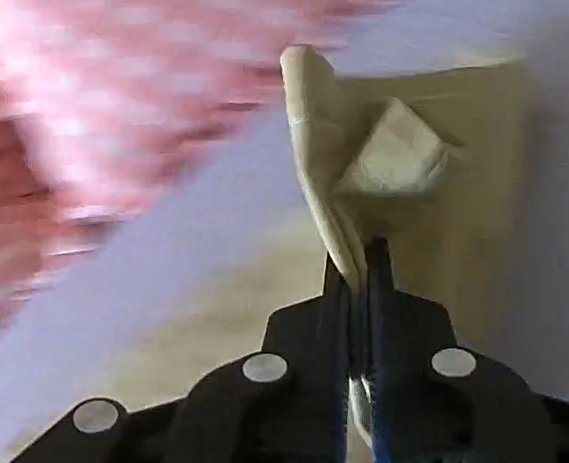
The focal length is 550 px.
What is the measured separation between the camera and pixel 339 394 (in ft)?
0.265

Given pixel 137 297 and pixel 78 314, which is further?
pixel 78 314

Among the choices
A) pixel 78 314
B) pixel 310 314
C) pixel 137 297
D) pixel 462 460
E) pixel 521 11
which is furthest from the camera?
pixel 78 314

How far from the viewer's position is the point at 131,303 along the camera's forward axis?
1.051 feet

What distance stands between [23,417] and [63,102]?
26.0 centimetres

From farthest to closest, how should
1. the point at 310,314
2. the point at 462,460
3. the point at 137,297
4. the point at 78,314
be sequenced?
the point at 78,314
the point at 137,297
the point at 310,314
the point at 462,460

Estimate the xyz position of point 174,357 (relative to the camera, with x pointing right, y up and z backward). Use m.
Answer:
(-0.052, -0.060, -0.248)

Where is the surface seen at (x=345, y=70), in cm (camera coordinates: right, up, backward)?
(3.9, 10.5, -34.3)

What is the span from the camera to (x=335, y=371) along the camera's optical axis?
0.085 meters

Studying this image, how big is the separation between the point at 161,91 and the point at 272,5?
112 millimetres

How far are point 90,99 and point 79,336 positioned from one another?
199mm

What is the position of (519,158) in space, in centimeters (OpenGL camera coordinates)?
(8.5, 2.4, -18.3)

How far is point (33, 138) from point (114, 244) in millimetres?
156

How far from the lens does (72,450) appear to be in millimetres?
69

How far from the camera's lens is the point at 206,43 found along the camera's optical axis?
1.341ft

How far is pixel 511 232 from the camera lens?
16.4 centimetres

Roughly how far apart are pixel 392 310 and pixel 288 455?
0.117 feet

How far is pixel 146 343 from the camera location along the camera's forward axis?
27.5cm

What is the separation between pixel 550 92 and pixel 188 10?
0.300 m

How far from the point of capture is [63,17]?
40.7cm

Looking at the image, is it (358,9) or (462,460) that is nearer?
(462,460)

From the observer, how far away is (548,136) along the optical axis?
179 mm

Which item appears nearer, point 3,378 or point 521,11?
point 521,11
